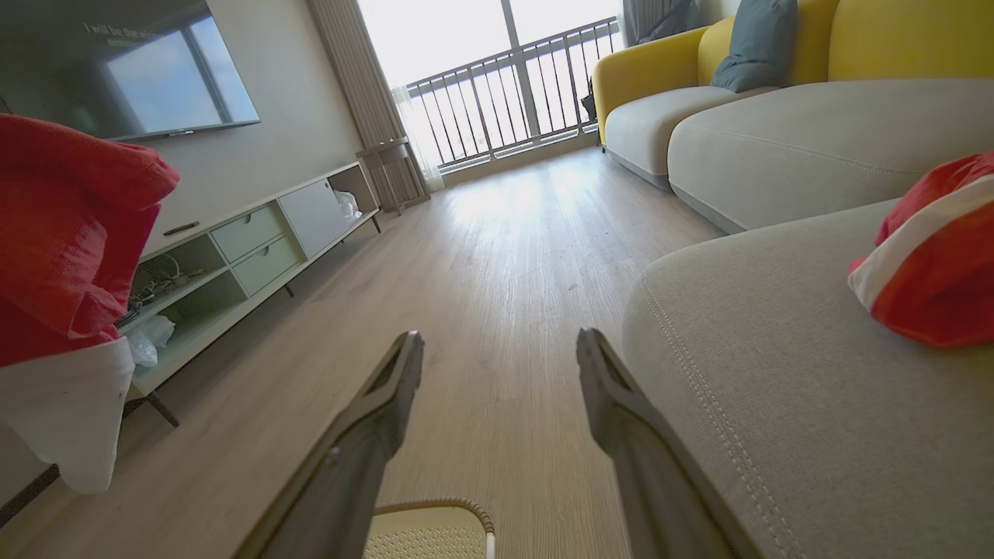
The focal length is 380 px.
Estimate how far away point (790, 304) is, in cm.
31.8
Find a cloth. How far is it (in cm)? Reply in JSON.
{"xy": [922, 278], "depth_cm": 22.3}
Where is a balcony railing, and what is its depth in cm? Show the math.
Position in the image: (498, 105)
Opposite edges: (509, 50), (538, 143)
Size in the image = √((538 − 509)² + (143 − 50)²) = 97 px
Physical size ≈ 77.4 cm
Depth = focal length × physical size / size in the image = 380 × 77.4 / 97 = 303.2 cm
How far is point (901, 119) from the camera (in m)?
0.635
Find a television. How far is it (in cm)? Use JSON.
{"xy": [119, 71], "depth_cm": 139.1}
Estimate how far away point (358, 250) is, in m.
2.342
